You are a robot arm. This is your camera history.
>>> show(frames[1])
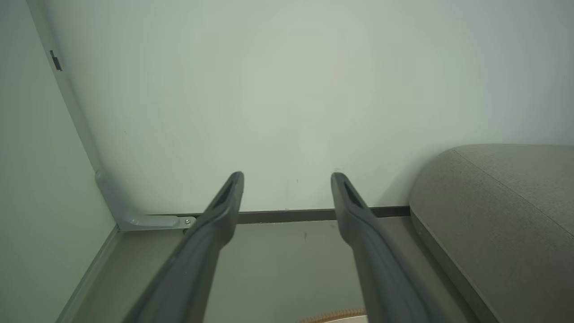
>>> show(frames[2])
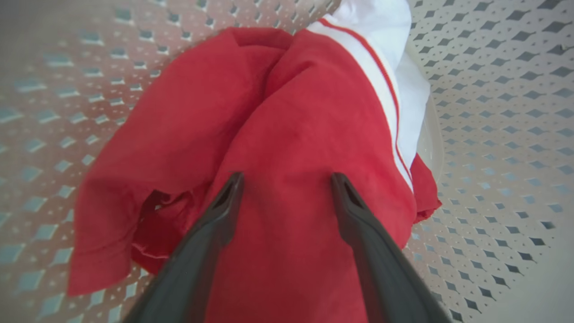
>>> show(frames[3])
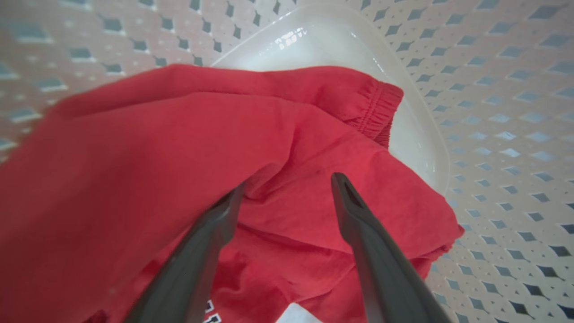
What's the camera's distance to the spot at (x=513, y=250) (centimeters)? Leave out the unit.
11.8

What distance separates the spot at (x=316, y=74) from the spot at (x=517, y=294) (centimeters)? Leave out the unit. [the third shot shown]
16.8

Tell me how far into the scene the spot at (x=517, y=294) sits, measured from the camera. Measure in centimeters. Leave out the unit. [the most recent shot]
10.8

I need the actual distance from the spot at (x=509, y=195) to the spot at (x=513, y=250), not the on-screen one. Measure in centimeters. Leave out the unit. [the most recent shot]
3.3

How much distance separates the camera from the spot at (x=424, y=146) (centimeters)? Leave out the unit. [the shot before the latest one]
21.7

